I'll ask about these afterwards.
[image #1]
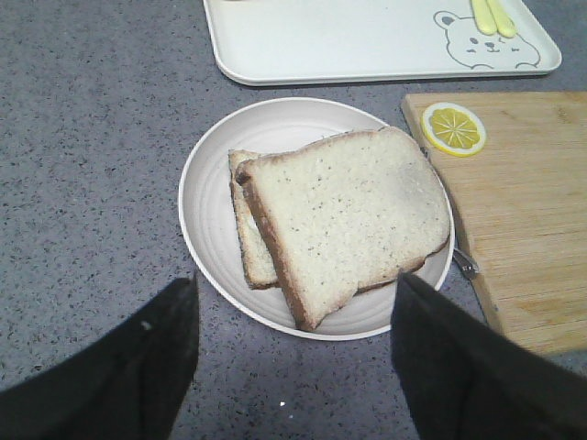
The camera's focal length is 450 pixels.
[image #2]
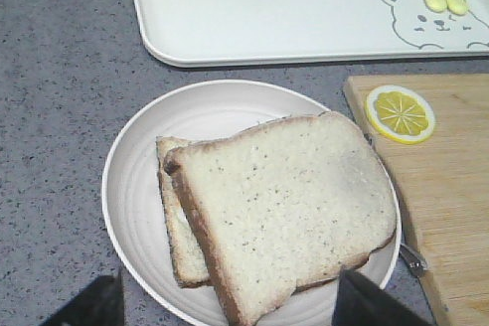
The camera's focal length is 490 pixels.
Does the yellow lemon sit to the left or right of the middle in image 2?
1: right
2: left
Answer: 1
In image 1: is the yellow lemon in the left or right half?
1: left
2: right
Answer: 2
